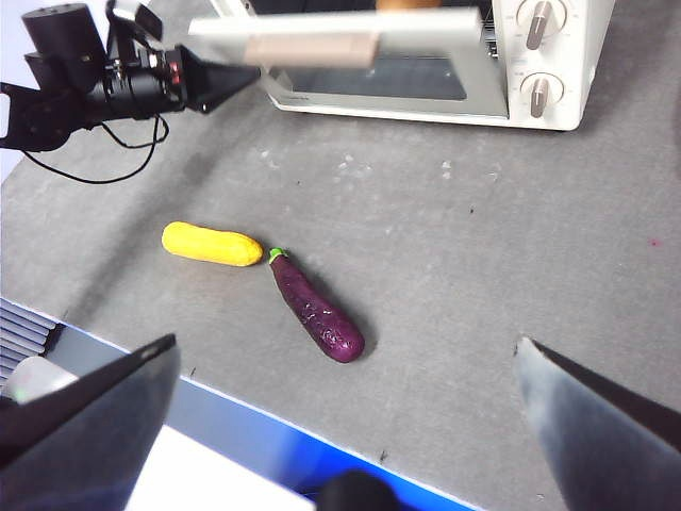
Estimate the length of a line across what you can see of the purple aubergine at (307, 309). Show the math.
Physical size ≈ 3.1 cm
Edges: (298, 319), (322, 296)
Size in the image = √((322 - 298)² + (319 - 296)²) = 33 px
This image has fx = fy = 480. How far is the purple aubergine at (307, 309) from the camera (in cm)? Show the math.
Distance from the camera = focal length × physical size / size in the image = 480 × 3.1 / 33 = 45.1 cm
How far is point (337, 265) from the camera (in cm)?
50.8
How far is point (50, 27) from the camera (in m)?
0.427
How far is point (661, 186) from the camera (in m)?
0.435
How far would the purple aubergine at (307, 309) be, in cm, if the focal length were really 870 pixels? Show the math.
Distance from the camera = focal length × physical size / size in the image = 870 × 3.1 / 33 = 81.7 cm
